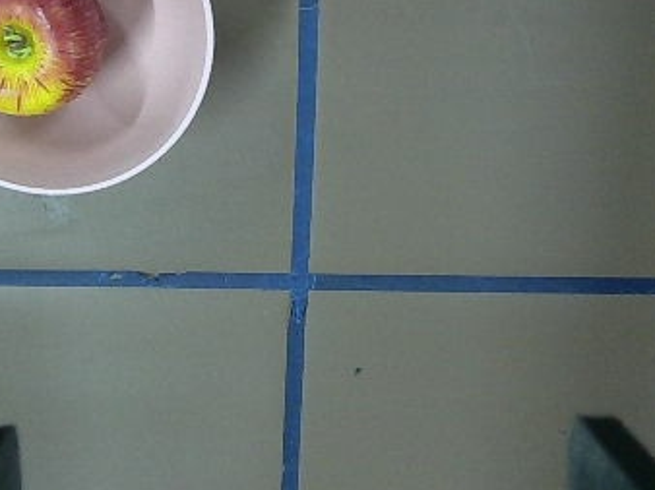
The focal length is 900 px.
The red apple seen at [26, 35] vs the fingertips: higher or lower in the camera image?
higher
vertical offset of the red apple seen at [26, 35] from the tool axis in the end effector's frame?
up by 7 centimeters
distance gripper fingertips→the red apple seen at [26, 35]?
28 centimeters
